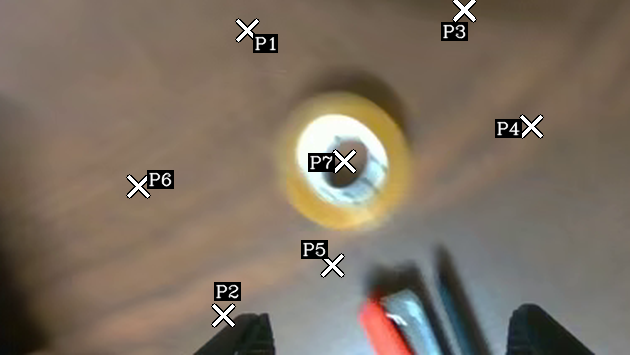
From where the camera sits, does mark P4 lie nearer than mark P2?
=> yep
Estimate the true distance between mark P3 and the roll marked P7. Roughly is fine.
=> 0.09 m
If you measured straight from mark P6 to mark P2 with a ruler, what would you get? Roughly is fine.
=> 0.07 m
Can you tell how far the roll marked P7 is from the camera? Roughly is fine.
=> 0.25 m
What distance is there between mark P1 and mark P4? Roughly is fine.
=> 0.14 m
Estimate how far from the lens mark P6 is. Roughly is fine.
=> 0.27 m
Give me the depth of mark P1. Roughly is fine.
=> 0.25 m
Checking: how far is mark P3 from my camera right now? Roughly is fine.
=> 0.23 m
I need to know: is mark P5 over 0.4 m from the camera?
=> nope
